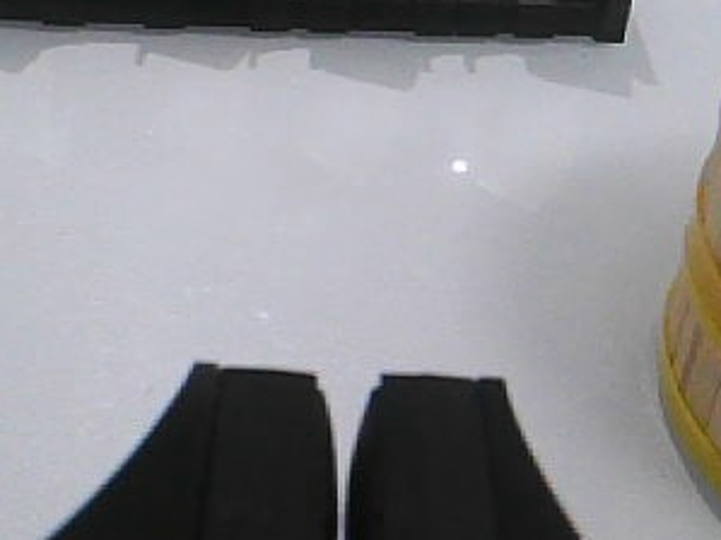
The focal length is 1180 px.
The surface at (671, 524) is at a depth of 16.9 in.
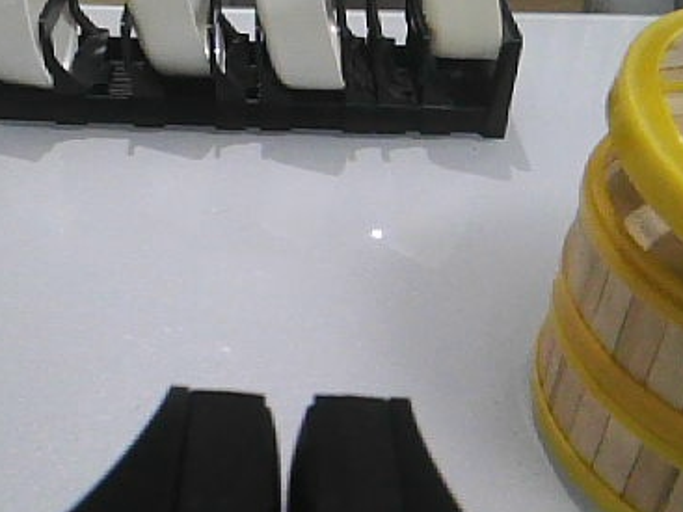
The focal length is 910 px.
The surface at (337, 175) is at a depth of 25.0 in.
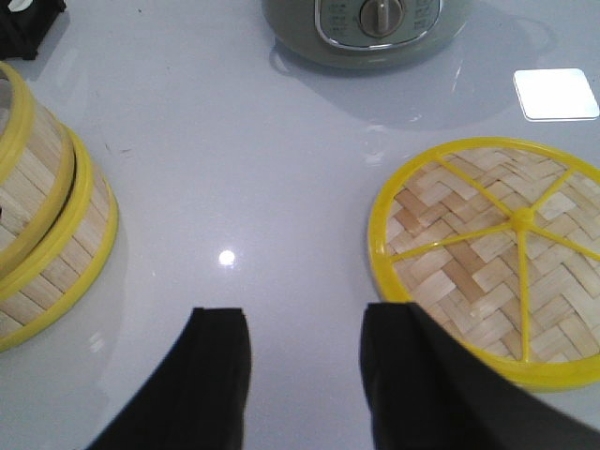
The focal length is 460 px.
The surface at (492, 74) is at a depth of 19.9 in.
